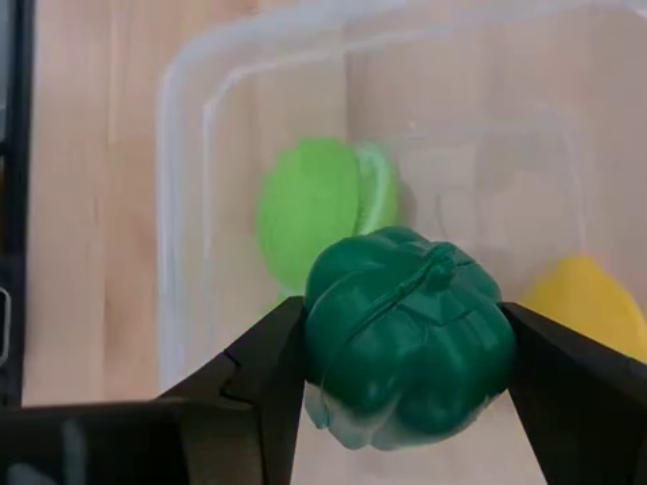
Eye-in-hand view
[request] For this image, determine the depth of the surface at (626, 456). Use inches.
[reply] 2.4 inches
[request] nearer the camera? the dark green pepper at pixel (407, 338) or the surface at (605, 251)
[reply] the dark green pepper at pixel (407, 338)
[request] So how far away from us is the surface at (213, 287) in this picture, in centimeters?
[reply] 22.5 centimeters
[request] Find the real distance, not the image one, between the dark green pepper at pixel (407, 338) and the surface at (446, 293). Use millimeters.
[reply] 13 millimeters
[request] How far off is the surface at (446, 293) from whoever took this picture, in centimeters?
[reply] 8.5 centimeters
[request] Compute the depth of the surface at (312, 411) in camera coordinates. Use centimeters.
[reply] 10.0 centimeters
